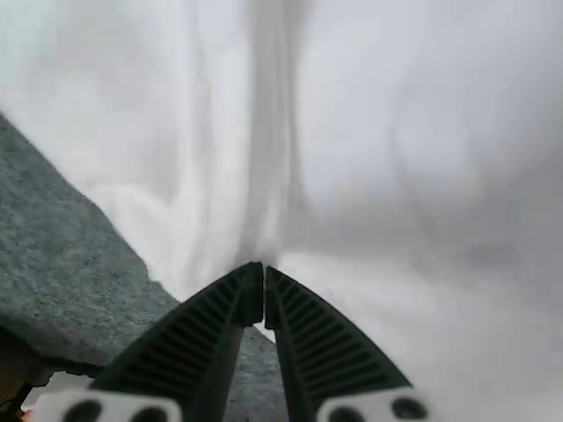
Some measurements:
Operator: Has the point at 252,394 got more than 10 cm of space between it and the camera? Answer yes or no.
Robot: Yes
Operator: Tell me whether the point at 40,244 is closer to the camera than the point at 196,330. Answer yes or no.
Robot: No
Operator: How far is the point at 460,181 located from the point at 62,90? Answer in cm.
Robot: 12.2
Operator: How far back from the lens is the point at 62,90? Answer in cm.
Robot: 11.9
